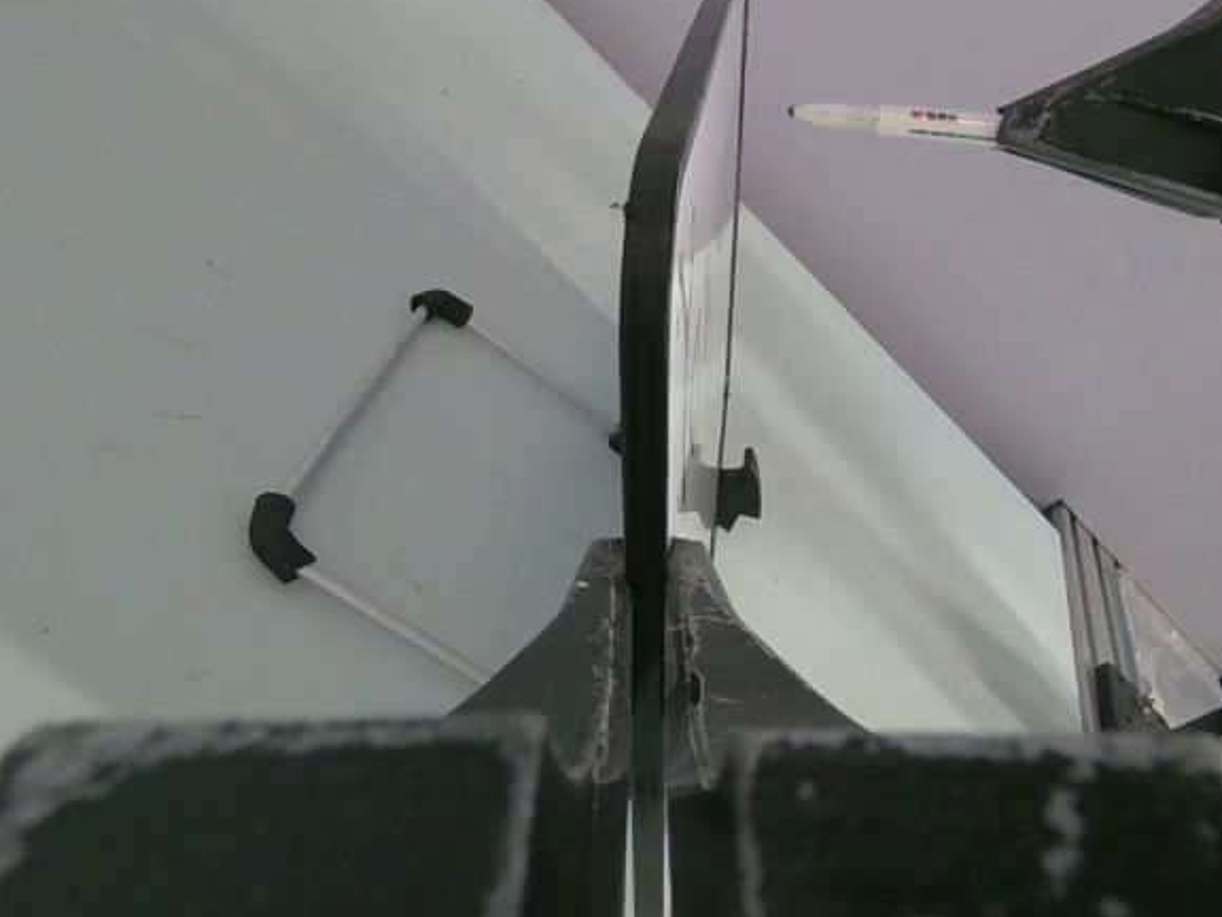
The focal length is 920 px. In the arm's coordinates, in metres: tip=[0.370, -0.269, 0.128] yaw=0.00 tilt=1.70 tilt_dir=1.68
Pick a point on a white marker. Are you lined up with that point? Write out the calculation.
White marker: at (932, 124)
Going straight down, the gripper lands at: (323, 853)
Gap right in the image ≈ 0.071 m
Gap up in the image ≈ 0.199 m
Image right, in the arm's axes = (cos(yaw), sin(yaw)) = (cos(0.00), sin(0.00)) = (1.000, 0.000)
Image up, in the arm's axes = (-sin(yaw), cos(yaw)) = (0.000, 1.000)
Move = gap right * image right + gap up * image up = 0.071 * (1.000, 0.000) + 0.199 * (0.000, 1.000) = (0.071, 0.199) m
Goal = tip + move = (0.370, -0.269) + (0.071, 0.199) = (0.441, -0.070) m
Length of the move = sqrt(0.071^2 + 0.199^2) = 0.211 m
Lined up (within 0.02 m)? 0.211 >= 0.02, so no
